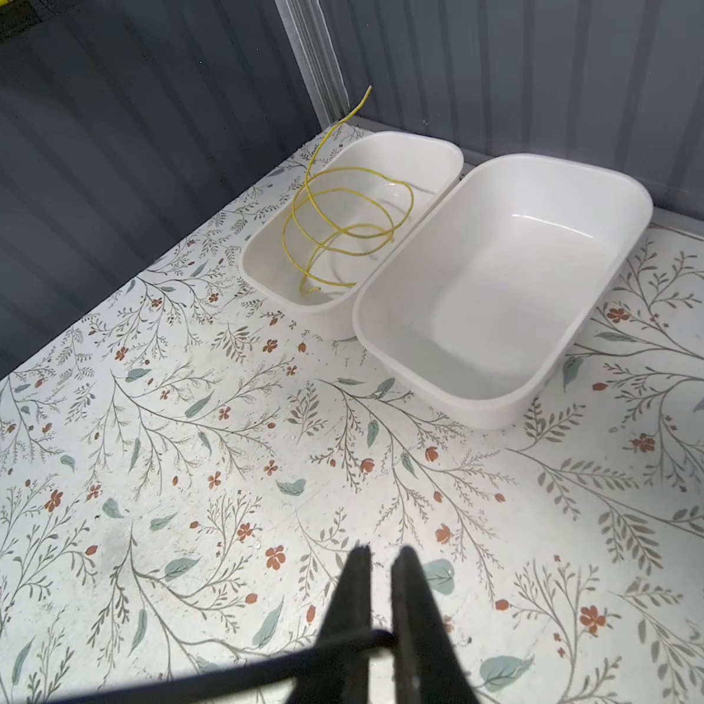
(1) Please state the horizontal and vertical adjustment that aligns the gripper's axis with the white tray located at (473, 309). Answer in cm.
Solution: 8.8 cm right, 5.4 cm down
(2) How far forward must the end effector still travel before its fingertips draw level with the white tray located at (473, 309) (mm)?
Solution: 286 mm
